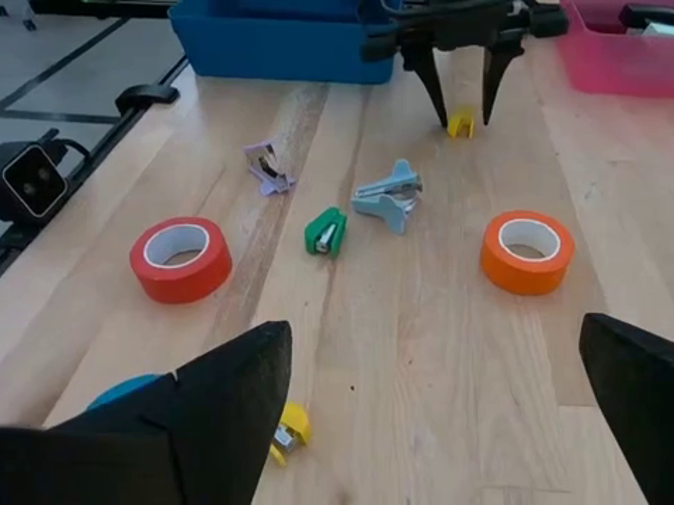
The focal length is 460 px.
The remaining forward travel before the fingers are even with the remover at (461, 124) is 37 cm.
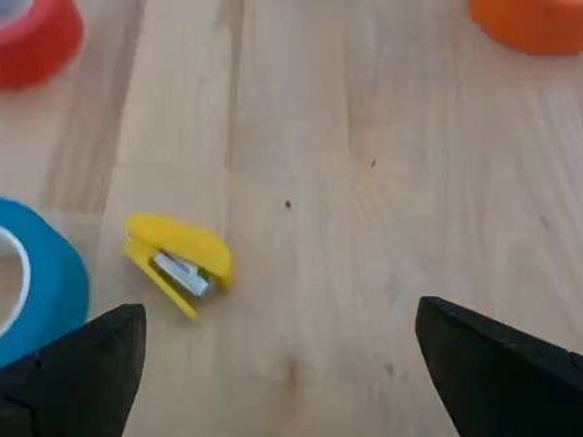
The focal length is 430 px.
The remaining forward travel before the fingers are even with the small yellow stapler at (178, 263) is 3 cm.
